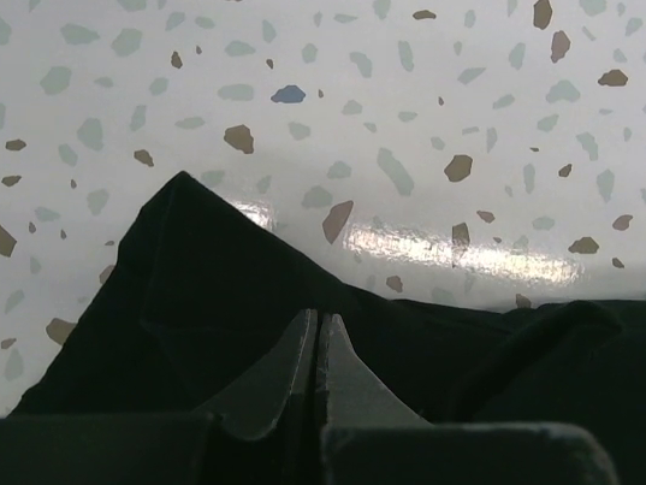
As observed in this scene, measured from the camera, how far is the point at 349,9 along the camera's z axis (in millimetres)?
281

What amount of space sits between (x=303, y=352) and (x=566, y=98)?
0.260 m

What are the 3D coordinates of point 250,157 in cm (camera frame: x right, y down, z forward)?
(-4.2, -5.0, 27.6)

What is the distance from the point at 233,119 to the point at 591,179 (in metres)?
0.220

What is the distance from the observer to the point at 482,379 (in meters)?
0.253

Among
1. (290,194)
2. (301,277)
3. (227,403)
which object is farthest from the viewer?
(290,194)

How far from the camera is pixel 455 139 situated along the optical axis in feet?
0.915

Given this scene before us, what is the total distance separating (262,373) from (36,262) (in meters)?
0.231

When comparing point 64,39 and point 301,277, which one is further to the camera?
point 64,39

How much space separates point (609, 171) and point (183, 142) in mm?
259

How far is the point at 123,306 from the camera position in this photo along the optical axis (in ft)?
0.866

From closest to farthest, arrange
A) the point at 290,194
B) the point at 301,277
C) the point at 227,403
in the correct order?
the point at 227,403 < the point at 301,277 < the point at 290,194

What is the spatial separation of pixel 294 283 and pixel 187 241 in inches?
2.46

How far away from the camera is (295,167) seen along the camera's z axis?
276mm

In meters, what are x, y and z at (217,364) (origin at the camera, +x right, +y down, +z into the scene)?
(-0.053, 0.061, 0.237)

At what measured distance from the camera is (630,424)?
255mm

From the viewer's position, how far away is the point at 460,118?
0.280 metres

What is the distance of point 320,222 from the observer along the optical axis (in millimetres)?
275

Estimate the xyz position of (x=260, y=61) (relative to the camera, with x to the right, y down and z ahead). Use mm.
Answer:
(-37, -106, 278)

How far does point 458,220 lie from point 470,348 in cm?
7.5

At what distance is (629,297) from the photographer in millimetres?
277

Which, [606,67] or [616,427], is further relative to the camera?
[606,67]
